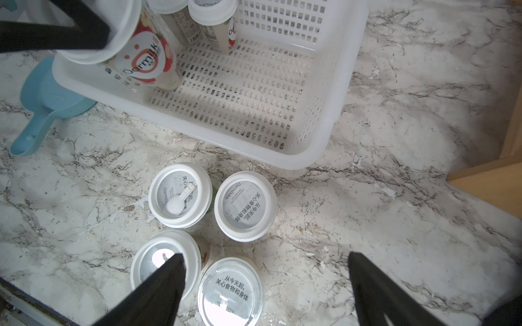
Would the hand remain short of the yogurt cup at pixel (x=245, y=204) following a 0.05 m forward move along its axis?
yes
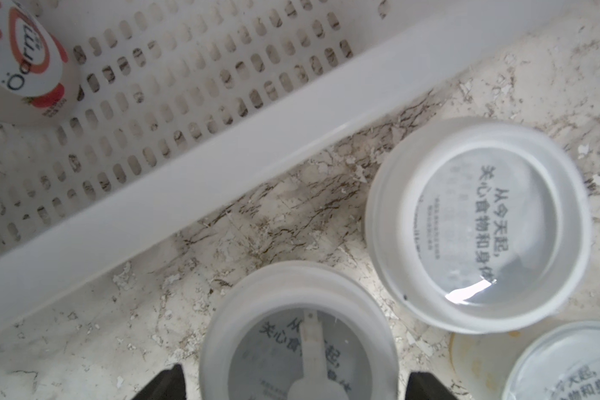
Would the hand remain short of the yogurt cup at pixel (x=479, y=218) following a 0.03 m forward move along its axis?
no
